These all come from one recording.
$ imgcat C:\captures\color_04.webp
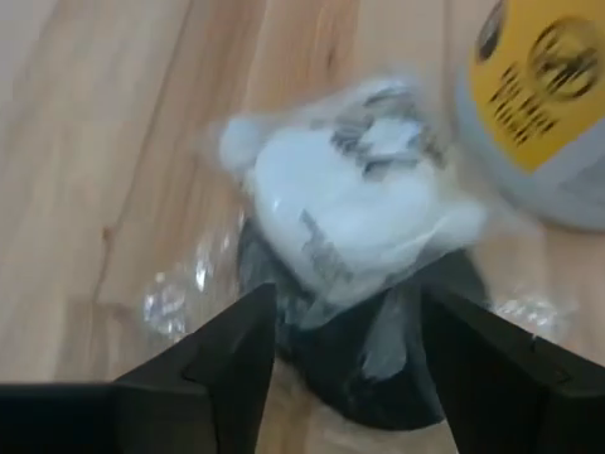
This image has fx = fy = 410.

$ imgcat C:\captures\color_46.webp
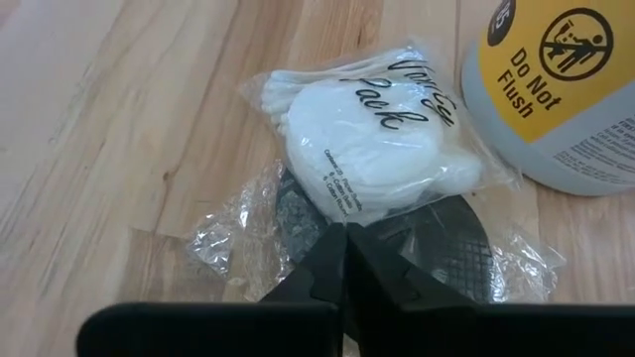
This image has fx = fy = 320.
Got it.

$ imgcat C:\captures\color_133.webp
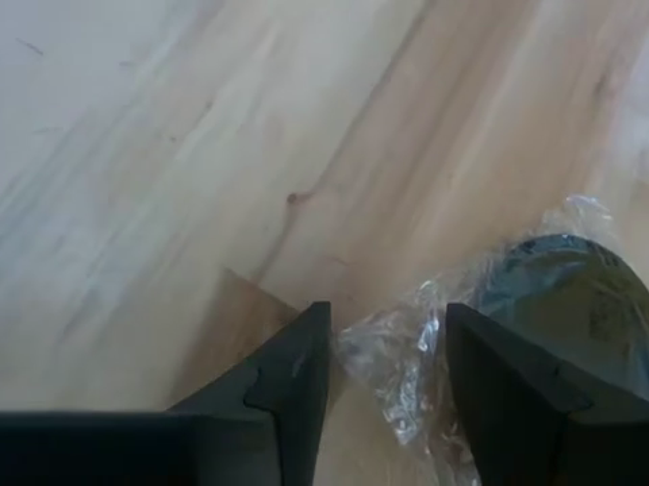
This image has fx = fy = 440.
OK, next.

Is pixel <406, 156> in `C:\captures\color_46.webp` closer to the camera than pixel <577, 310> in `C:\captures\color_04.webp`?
yes
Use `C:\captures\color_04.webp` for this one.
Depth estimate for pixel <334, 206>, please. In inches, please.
4.8 in
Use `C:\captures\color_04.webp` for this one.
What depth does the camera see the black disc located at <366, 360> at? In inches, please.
4.8 in
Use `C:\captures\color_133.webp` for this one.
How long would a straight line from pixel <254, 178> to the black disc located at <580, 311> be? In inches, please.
3.6 in
